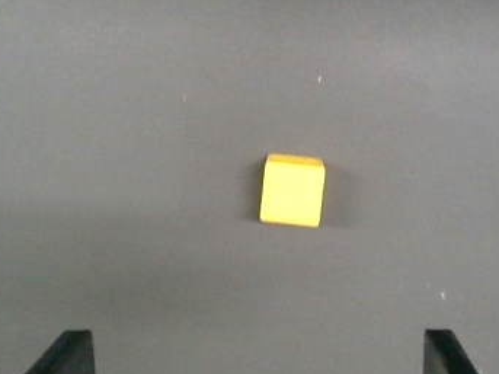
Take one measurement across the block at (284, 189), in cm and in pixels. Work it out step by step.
Physical size ≈ 5.7 cm
Opposite edges: (259, 186), (327, 194)
Size in the image = √((327 − 259)² + (194 − 186)²) = 68 px
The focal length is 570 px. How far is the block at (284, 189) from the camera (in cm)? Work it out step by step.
Depth = focal length × physical size / size in the image = 570 × 5.7 / 68 = 47.8 cm
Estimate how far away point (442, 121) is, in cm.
51.4
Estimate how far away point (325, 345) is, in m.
0.540
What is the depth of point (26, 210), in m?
0.526
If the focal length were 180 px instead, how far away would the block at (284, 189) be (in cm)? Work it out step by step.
Depth = focal length × physical size / size in the image = 180 × 5.7 / 68 = 15.1 cm
